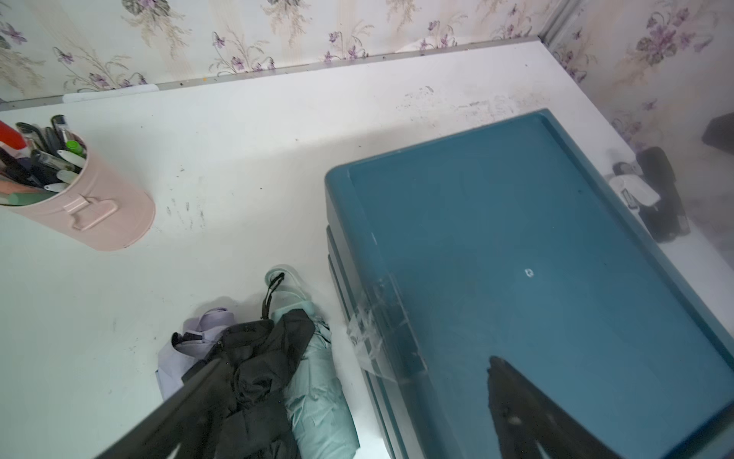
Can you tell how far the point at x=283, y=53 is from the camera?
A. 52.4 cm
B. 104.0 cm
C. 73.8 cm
A
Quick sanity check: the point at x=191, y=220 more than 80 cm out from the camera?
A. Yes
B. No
B
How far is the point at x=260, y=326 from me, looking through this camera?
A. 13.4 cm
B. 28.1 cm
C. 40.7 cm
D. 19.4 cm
B
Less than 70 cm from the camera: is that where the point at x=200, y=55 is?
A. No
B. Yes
B
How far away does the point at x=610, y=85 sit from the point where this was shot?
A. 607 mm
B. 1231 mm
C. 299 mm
A
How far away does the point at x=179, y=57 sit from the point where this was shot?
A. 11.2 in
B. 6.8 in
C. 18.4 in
C
